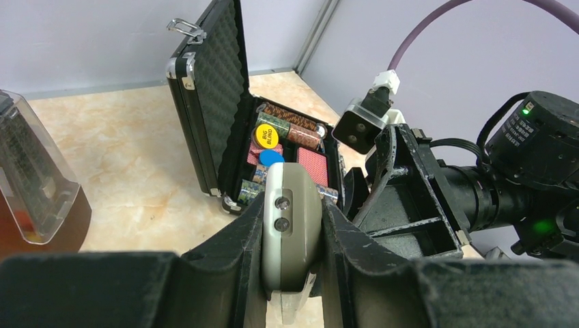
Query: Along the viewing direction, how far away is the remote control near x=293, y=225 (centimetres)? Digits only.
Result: 10.2
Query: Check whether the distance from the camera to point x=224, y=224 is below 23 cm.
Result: No
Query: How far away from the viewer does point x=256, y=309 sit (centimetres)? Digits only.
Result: 8.9
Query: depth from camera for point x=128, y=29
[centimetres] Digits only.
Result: 50.3
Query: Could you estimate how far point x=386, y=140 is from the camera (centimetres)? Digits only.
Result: 21.9
